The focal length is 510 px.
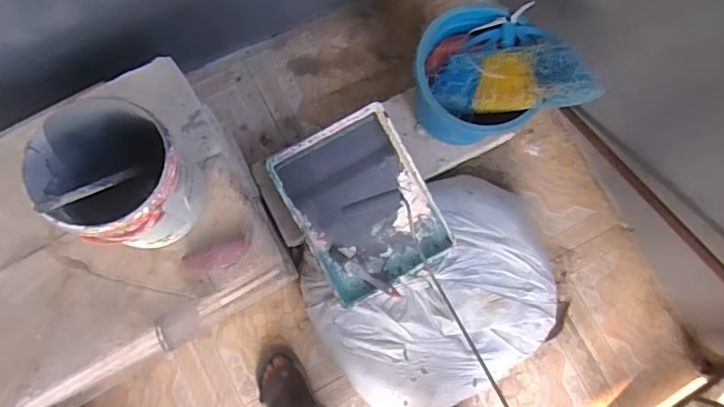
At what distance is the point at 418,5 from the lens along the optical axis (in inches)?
52.52

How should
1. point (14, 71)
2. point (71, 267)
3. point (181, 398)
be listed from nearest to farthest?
point (71, 267) → point (14, 71) → point (181, 398)

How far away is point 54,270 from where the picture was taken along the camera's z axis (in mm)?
797

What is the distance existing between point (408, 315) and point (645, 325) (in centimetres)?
58.3

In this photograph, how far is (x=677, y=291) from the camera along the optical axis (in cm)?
117.9

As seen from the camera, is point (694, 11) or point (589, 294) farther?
point (589, 294)

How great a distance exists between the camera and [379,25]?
1.347m

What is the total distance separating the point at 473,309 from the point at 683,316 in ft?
1.716

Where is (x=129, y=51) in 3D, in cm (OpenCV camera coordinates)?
(-52.3, -34.0, 113.8)

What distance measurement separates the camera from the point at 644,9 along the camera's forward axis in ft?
3.071

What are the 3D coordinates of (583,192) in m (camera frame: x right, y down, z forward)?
(0.544, -0.027, 1.247)

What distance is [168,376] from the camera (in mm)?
1164

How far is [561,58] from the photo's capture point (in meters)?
0.901

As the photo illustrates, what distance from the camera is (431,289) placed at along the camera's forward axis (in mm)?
1090

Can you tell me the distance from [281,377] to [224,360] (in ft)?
0.509

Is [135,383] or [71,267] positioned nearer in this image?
[71,267]

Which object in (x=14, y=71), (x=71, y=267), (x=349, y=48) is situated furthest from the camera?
(x=349, y=48)

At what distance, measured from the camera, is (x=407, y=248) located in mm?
1105

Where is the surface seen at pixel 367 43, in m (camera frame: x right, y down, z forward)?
(0.015, -0.424, 1.341)

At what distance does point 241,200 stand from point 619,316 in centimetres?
93.3

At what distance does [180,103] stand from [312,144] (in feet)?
1.037

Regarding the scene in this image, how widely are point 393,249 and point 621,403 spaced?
651mm

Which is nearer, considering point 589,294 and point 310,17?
point 589,294
